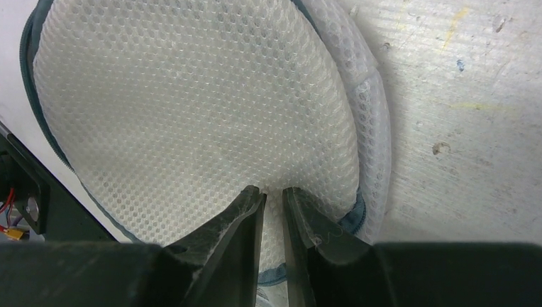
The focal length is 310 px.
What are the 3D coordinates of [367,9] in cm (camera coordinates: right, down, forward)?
(4.1, -6.0, 12.7)

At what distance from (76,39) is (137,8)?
0.111 ft

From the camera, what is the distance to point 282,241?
15.1 cm

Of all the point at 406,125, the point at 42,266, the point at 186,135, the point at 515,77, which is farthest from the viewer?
the point at 186,135

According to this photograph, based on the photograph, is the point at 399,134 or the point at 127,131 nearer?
the point at 399,134

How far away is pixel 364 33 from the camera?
0.129 m

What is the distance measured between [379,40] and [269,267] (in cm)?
11.7

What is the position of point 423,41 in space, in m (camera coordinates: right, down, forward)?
(0.059, -0.043, 0.116)

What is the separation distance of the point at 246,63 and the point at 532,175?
10.9 cm

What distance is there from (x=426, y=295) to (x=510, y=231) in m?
0.105

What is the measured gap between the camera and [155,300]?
0.039 meters

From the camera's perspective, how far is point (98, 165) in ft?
0.554

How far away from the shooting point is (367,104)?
0.376ft

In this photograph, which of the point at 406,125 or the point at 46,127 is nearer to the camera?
the point at 406,125

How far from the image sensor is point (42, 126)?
16.3 cm

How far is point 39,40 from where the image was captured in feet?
0.450

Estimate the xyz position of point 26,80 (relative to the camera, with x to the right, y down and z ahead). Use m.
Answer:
(-0.119, -0.035, 0.152)

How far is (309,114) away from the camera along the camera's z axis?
11.8 cm

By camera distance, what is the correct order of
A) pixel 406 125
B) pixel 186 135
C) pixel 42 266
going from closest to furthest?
pixel 42 266 < pixel 406 125 < pixel 186 135

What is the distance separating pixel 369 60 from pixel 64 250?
10.5 cm

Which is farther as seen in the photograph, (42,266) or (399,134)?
(399,134)

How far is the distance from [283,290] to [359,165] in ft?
0.258

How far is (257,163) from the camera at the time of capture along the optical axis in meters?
0.142
